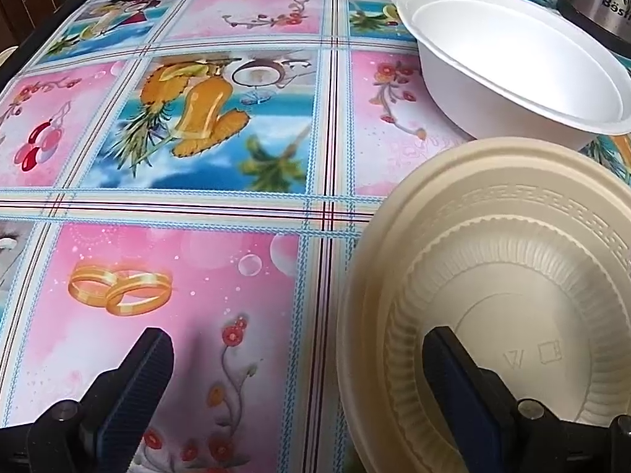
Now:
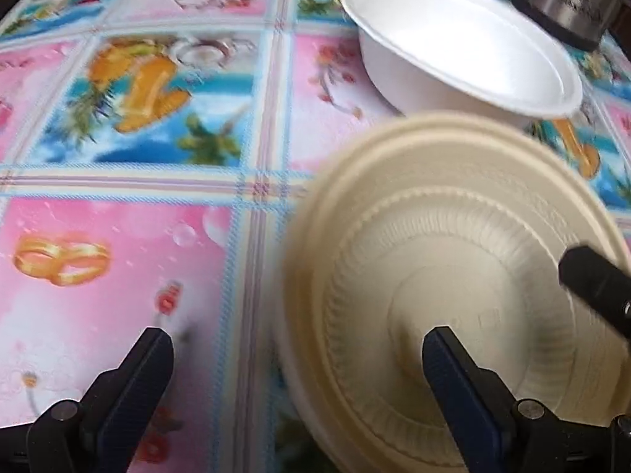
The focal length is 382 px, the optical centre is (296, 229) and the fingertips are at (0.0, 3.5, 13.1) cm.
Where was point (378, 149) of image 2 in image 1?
[450, 175]
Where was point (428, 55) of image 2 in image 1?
[490, 73]
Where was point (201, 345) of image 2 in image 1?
[269, 379]
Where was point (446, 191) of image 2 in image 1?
[511, 218]
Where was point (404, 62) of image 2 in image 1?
[469, 80]
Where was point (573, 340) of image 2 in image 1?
out of view
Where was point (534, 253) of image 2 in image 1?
[594, 279]
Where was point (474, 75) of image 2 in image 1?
[536, 91]
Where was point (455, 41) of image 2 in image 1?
[512, 55]
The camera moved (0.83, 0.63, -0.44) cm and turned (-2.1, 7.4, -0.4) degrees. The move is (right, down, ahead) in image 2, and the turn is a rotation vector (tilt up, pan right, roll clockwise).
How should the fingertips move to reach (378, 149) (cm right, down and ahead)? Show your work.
In image 1: (450, 175)
Lens distortion: too large to triangulate
Estimated depth ~ 13.2 cm
Right of the camera ~ 3.0 cm
Down from the camera ~ -2.8 cm
From the fingertips = (right, down, depth) - fingertips = (3.0, -2.8, 13.2) - (0.0, 3.5, 13.1) = (3.0, -6.3, 0.1) cm
Would closing now pinch that exact spot? no
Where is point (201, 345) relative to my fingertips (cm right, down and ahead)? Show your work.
In image 1: (269, 379)
Lens distortion: too large to triangulate
Estimated depth ~ 13.7 cm
Right of the camera ~ -3.6 cm
Down from the camera ~ 4.4 cm
From the fingertips = (right, down, depth) - fingertips = (-3.6, 4.4, 13.7) - (0.0, 3.5, 13.1) = (-3.6, 0.9, 0.6) cm
Would closing now pinch that exact spot? maybe
